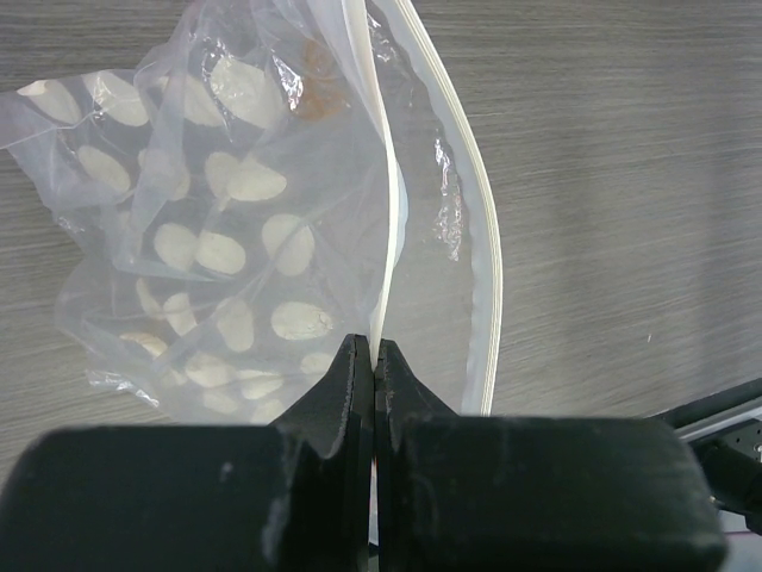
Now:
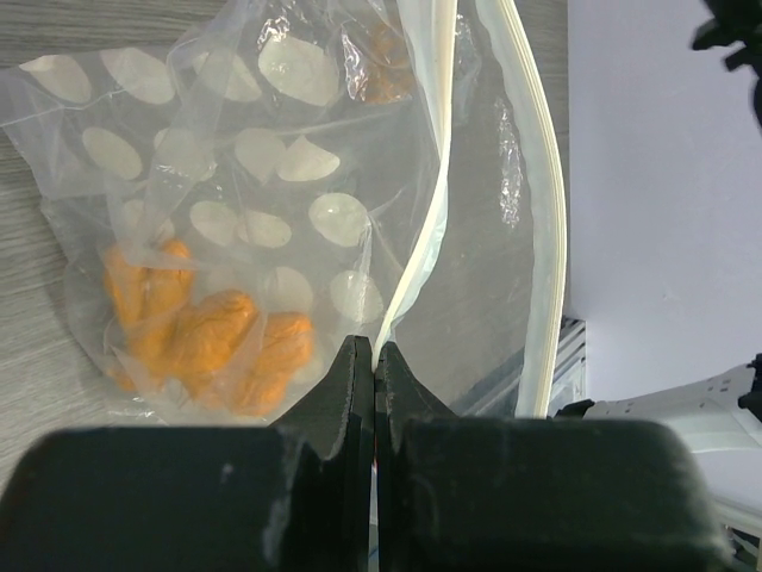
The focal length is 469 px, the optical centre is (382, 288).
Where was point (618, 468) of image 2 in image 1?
on the gripper
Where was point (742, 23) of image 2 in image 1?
out of view
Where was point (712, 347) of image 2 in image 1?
out of view
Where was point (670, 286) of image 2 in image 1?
out of view
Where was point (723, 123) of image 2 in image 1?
out of view
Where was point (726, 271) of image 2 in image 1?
out of view
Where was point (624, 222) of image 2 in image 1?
out of view
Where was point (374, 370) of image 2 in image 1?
on the gripper
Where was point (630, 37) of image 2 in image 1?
out of view
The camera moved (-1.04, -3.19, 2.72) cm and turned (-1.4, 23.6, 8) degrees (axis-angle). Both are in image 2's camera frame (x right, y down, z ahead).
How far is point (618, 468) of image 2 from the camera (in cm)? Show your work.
Same point in image 1: it moves with the camera, so can't triangulate
Estimated depth ≈ 3.2 cm
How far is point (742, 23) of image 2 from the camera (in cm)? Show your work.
Same point in image 1: out of view, so can't triangulate
Estimated depth ≈ 26.2 cm
